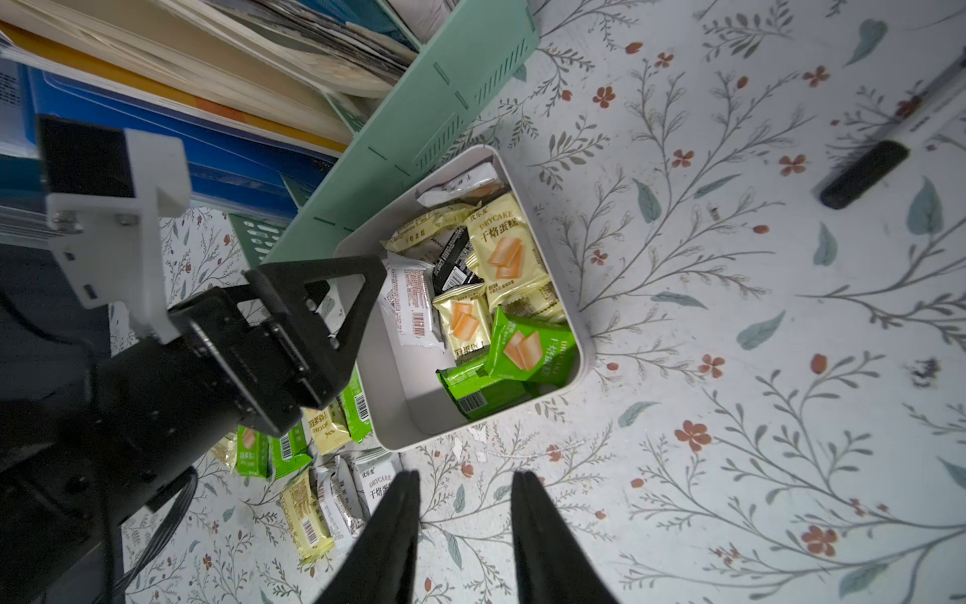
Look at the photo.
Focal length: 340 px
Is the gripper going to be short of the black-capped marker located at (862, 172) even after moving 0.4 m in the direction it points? no
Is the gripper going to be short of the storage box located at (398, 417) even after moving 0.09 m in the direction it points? yes
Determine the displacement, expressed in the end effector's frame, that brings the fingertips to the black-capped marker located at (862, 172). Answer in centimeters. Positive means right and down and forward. (23.3, -5.9, 14.9)
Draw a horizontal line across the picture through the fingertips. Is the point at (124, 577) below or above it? below
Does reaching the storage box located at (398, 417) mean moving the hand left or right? left
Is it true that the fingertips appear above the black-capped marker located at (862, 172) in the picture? no
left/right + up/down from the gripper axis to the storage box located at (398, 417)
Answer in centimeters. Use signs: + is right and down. (-6.8, 15.1)
